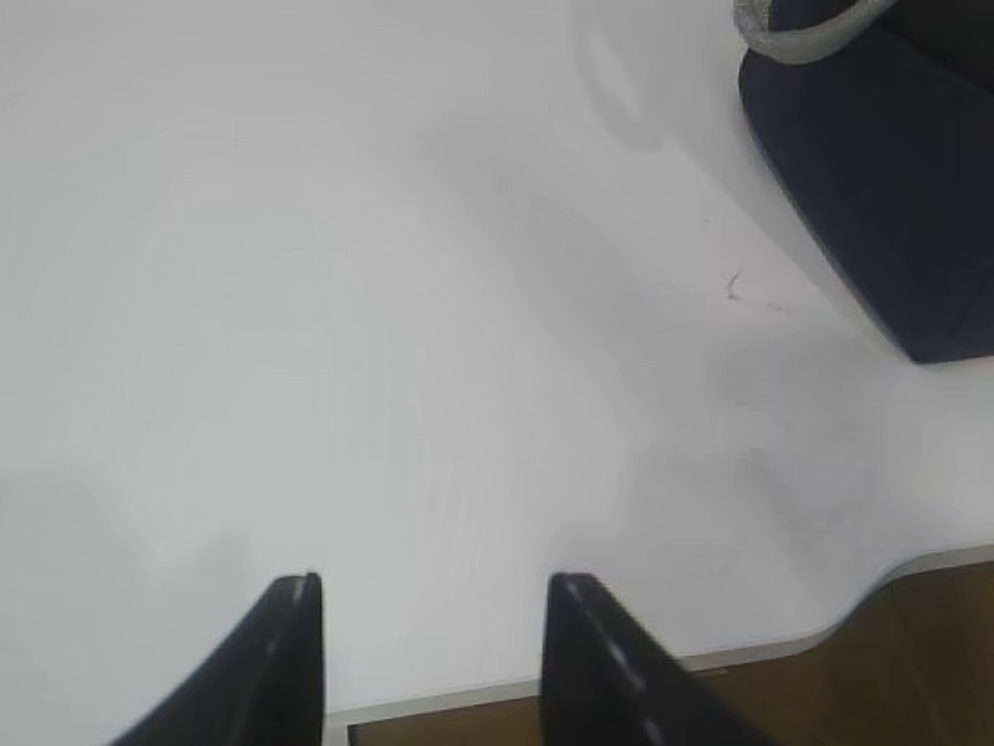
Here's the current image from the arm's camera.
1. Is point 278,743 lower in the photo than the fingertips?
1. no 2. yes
2
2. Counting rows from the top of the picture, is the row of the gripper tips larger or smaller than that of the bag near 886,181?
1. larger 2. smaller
1
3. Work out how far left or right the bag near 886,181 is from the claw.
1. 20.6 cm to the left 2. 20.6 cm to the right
2
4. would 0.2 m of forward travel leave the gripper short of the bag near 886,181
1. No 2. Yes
2
